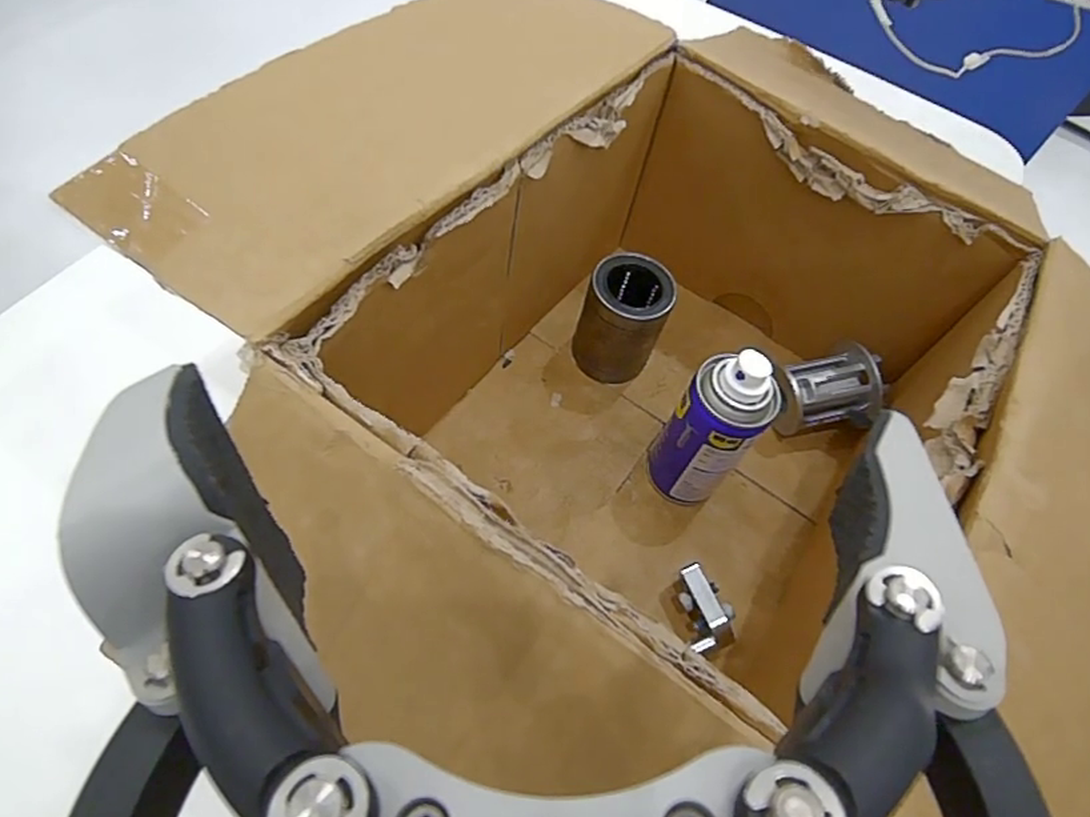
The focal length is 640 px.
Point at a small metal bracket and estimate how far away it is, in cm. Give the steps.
Location: (709, 607)
Opposite edges: (694, 562), (716, 647)
Size in the image = √((716 - 694)² + (647 - 562)²) = 88 px
Actual size ≈ 4.3 cm
Depth = focal length · actual size / size in the image = 640 · 4.3 / 88 = 31.3 cm
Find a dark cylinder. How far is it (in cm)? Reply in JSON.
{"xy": [624, 313], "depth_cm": 35.8}
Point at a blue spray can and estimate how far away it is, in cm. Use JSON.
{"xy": [709, 432], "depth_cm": 31.6}
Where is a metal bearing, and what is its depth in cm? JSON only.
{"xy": [826, 387], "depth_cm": 38.8}
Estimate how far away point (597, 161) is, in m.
0.361
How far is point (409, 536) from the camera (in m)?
0.192
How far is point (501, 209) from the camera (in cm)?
29.7
